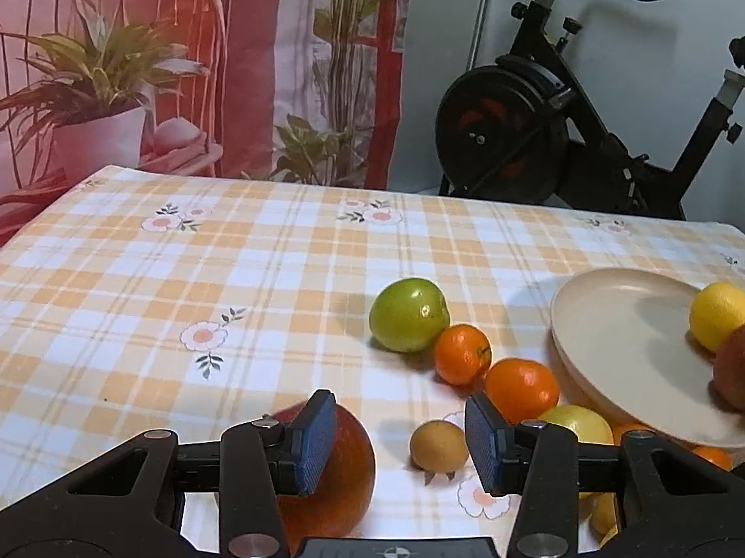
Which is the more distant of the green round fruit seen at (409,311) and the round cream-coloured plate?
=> the round cream-coloured plate
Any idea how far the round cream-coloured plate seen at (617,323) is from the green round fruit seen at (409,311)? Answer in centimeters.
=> about 17.0 cm
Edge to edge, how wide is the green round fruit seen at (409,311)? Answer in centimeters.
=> about 4.8 cm
